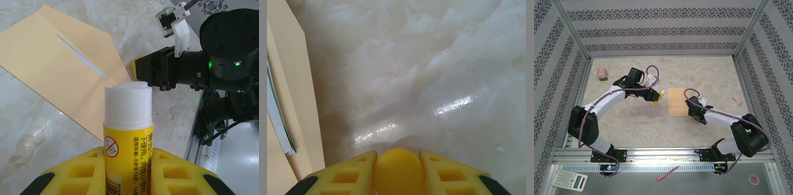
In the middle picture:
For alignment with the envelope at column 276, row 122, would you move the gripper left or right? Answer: left
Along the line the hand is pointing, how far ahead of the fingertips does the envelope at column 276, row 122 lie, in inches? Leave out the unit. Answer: 1.1
